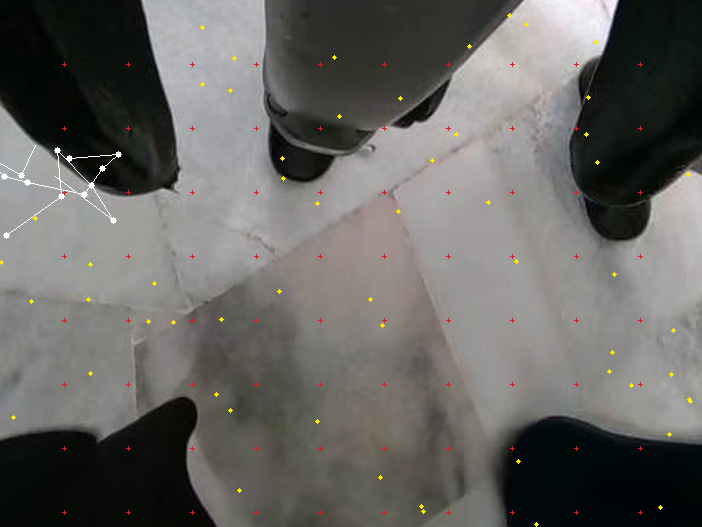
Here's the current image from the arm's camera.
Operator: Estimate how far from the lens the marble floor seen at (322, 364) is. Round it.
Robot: roughly 0.63 m
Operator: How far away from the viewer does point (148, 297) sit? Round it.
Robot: roughly 0.61 m
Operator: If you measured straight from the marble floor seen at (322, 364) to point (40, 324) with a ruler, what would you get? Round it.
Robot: roughly 0.28 m
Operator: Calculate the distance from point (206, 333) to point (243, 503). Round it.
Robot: roughly 0.17 m
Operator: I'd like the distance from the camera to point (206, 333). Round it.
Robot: roughly 0.61 m
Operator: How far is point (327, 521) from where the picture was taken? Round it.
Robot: roughly 0.63 m
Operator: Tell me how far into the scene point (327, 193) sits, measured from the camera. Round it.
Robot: roughly 0.62 m
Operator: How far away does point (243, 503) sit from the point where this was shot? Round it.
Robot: roughly 0.62 m
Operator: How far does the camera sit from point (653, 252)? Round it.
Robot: roughly 0.66 m
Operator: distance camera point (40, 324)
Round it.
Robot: roughly 0.60 m
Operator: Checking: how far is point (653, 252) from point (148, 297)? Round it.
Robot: roughly 0.53 m
